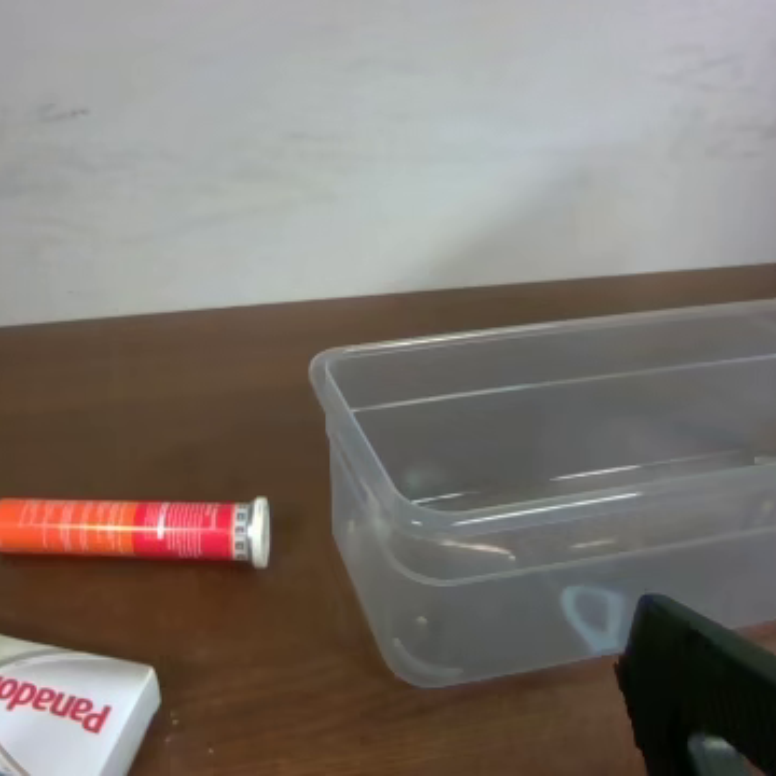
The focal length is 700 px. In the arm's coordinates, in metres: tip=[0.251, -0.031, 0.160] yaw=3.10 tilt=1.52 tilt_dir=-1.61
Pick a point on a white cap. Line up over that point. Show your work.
White cap: at (259, 524)
Where the gripper would land: below the image
Error right in the image ≈ -0.017 m
Error up in the image ≈ 0.193 m
Image right, in the arm's axes = (cos(yaw), sin(yaw)) = (cos(3.10), sin(3.10)) = (-0.999, 0.042)
Image up, in the arm's axes = (-sin(yaw), cos(yaw)) = (-0.042, -0.999)
Move = error right × image right + error up × image up = -0.017 × (-0.999, 0.042) + 0.193 × (-0.042, -0.999) = (0.009, -0.194) m
New position = tip + move = (0.251, -0.031) + (0.009, -0.194) = (0.260, -0.225) m
Distance to move = √(0.009² + (-0.194)²) = 0.194 m
Lined up before the move (within 0.02 m)? 0.194 ≥ 0.02, so no
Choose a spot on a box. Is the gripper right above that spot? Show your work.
Box: at (738, 410)
Where the gripper would land: below the image
Error right in the image ≈ 0.261 m
Error up in the image ≈ 0.288 m
Image right, in the arm's axes = (cos(yaw), sin(yaw)) = (cos(3.10), sin(3.10)) = (-0.999, 0.042)
Image up, in the arm's axes = (-sin(yaw), cos(yaw)) = (-0.042, -0.999)
Move = error right × image right + error up × image up = 0.261 × (-0.999, 0.042) + 0.288 × (-0.042, -0.999) = (-0.273, -0.277) m
New position = tip + move = (0.251, -0.031) + (-0.273, -0.277) = (-0.022, -0.308) m
Distance to move = √((-0.273)² + (-0.277)²) = 0.389 m
Lined up (within 0.02 m)? 0.389 ≥ 0.02, so no
